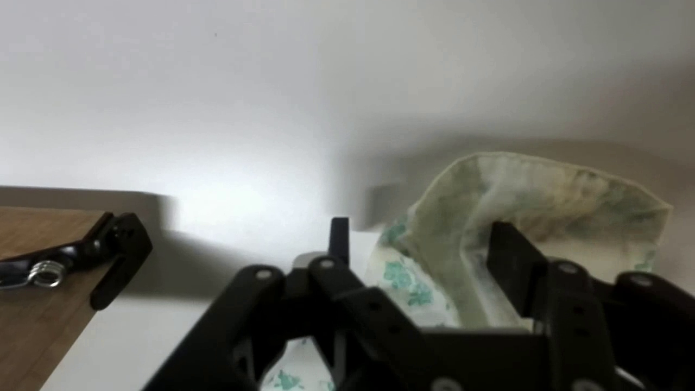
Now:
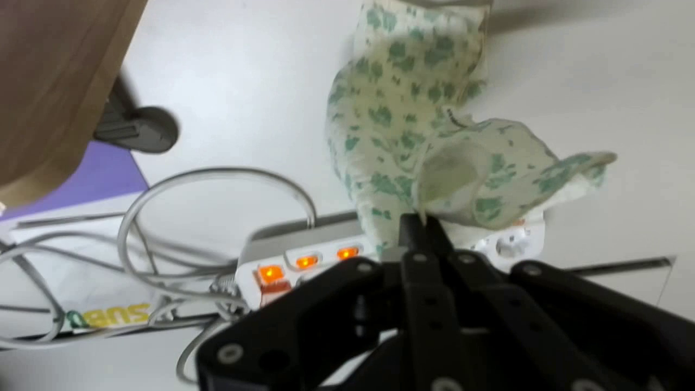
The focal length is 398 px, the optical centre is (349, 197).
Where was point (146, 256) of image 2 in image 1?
out of view
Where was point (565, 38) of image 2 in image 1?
out of view
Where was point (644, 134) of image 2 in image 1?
out of view
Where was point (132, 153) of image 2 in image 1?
out of view
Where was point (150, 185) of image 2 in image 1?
out of view
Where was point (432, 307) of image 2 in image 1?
on the gripper
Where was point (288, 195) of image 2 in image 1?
out of view
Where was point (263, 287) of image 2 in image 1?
out of view
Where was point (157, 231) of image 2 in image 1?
out of view
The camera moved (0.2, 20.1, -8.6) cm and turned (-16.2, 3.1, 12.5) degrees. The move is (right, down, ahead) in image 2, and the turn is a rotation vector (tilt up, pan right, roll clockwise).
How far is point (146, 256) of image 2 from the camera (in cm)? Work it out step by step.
Match in image 1: out of view, so can't triangulate
Depth by eye ≈ 44.8 cm
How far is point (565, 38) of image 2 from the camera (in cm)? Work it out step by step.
Match in image 1: out of view, so can't triangulate
Depth by eye ≈ 35.2 cm
